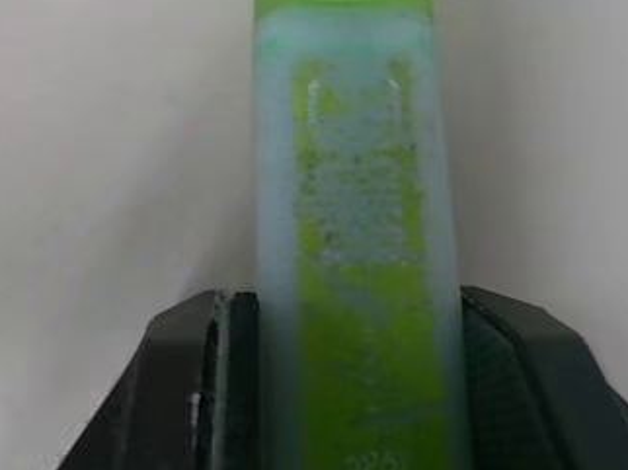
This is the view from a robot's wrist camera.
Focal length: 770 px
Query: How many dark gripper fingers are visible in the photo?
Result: Two
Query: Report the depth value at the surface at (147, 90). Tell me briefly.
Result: Estimated at 0.113 m.
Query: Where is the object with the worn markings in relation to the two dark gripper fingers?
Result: Between them
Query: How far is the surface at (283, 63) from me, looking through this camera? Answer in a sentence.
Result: It's roughly 0.091 m from the lens.
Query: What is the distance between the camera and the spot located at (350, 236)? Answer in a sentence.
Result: I'd estimate 0.086 m.
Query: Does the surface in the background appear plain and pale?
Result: Yes
